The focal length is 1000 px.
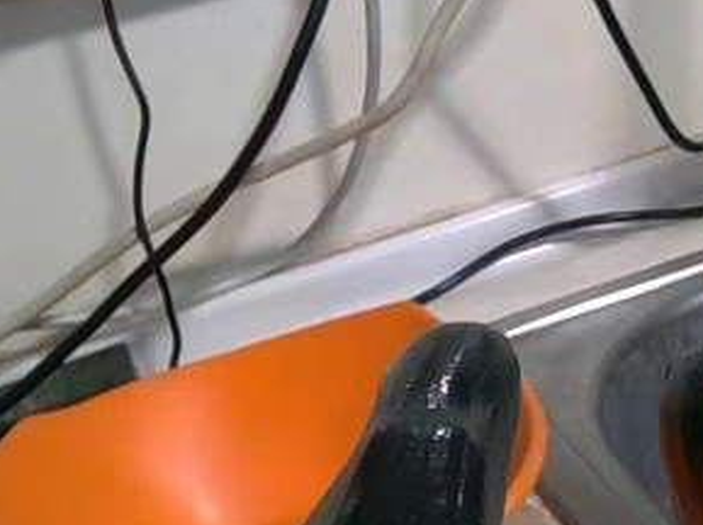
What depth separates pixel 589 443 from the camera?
0.370 m

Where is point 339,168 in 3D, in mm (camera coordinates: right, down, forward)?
(-4, -48, 520)

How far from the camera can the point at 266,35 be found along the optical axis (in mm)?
489

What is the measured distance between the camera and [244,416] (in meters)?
0.382

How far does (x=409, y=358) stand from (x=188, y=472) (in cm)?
28.9

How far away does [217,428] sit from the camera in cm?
38.1

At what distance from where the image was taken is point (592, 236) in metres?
0.543

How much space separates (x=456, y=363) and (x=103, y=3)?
37.9 centimetres

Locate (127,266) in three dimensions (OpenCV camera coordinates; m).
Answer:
(-0.103, 0.002, 0.490)

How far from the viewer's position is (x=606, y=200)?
0.547 metres

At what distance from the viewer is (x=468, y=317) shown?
500 mm

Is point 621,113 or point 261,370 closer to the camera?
point 261,370

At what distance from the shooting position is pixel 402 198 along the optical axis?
21.12 inches

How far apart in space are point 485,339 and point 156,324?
41.6 cm

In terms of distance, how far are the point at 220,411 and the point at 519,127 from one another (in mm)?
246

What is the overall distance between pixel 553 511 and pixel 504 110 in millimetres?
258

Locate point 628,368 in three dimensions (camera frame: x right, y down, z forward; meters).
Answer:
(0.126, 0.048, 0.435)

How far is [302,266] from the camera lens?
536 millimetres

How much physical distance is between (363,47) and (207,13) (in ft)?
0.243
